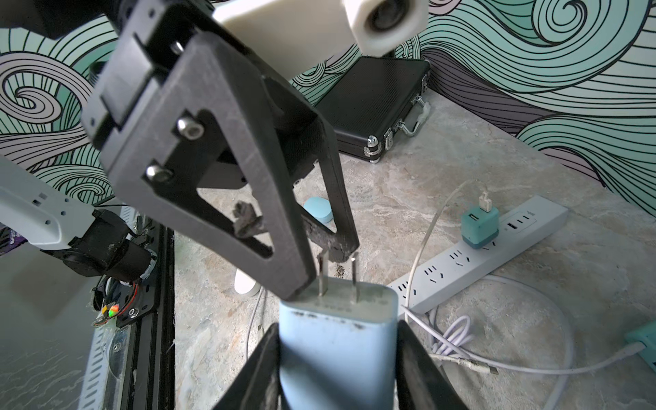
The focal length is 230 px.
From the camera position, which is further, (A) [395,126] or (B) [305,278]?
(A) [395,126]

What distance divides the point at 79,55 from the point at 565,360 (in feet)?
3.005

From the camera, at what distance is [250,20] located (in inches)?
3.81

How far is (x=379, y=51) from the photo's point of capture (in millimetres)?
109

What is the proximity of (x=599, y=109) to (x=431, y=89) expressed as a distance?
344 mm

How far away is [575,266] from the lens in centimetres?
31.5

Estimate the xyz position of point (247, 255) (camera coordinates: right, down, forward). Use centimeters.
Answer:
(-3.1, 1.8, 8.2)

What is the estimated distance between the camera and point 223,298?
1.305ft

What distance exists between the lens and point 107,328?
408 mm

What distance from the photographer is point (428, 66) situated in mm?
571

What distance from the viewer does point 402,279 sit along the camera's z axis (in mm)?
325

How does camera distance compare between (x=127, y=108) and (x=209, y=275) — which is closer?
(x=127, y=108)

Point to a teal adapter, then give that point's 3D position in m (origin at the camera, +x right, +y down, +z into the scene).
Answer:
(479, 226), at (0.188, 0.029, 0.297)

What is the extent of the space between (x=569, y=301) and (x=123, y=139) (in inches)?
17.88

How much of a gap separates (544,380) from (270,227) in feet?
1.190

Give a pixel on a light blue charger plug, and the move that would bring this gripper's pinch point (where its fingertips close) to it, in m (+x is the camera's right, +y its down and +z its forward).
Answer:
(337, 355), offset (0.001, -0.004, -0.020)

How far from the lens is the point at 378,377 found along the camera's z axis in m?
0.074

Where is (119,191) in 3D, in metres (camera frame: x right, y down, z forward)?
(-0.078, -0.004, 0.084)

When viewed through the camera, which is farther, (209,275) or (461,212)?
(209,275)
